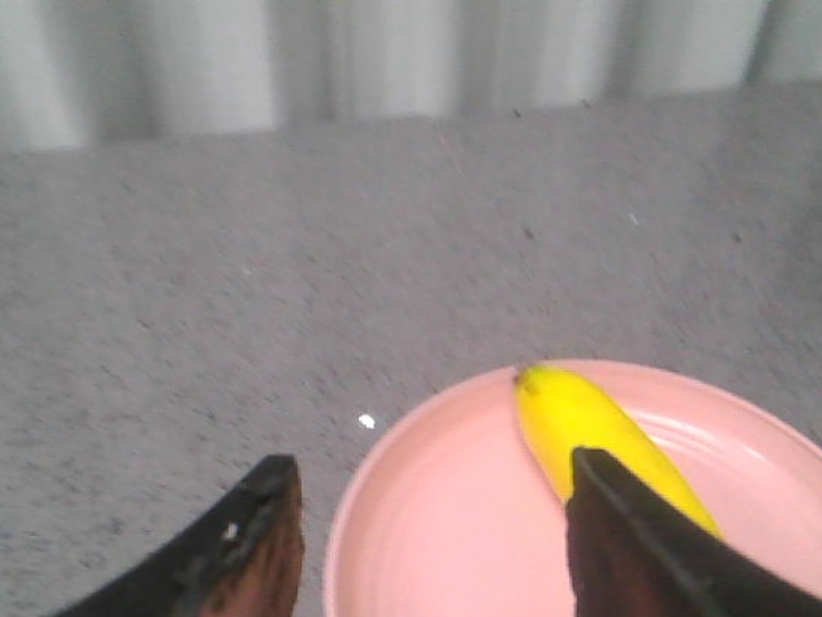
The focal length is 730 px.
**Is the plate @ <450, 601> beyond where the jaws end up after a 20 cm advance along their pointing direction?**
no

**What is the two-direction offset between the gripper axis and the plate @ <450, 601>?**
right 0.9 cm; down 11.7 cm

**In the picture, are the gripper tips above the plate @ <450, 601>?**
yes

